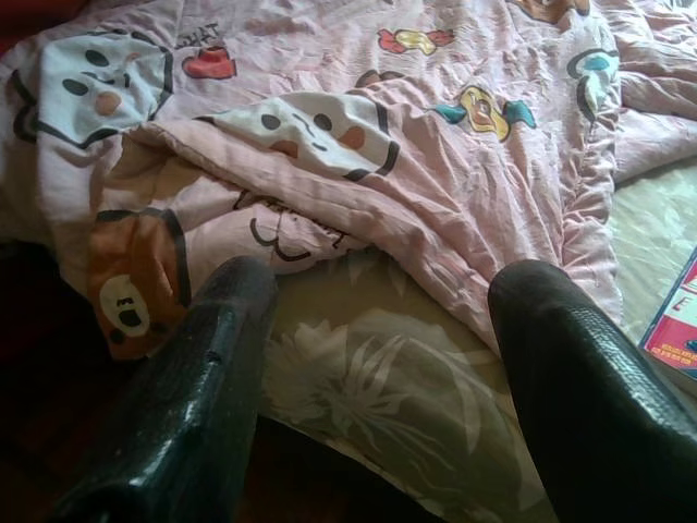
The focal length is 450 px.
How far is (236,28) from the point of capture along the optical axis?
1.870 ft

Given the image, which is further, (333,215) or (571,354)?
(333,215)

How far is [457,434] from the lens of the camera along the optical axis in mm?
351

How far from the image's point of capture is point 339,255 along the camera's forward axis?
377 mm

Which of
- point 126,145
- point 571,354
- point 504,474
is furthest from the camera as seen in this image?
point 126,145

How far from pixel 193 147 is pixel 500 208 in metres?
0.283

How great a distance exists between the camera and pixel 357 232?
36.8 cm

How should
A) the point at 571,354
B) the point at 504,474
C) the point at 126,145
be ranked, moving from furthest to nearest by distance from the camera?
the point at 126,145
the point at 504,474
the point at 571,354

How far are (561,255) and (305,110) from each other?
28.6 centimetres

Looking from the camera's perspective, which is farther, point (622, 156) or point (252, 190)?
point (622, 156)

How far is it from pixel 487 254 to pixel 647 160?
28.8 cm

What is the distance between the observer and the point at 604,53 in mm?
534

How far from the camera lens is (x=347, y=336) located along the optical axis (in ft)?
1.227

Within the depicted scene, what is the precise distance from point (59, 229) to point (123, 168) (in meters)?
0.086

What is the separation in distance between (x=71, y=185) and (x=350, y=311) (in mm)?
290

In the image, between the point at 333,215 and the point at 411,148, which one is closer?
the point at 333,215

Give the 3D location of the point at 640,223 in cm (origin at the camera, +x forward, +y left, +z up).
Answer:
(46.2, -31.1, 4.1)

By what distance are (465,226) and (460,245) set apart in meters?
0.018

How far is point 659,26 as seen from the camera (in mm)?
728

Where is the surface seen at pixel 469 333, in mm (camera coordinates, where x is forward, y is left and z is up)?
(361, -99, -59)

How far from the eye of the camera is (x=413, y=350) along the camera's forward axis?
36.3cm

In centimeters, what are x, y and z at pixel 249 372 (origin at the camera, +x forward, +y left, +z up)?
(7.6, 1.7, -1.9)

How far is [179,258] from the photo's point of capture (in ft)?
1.156
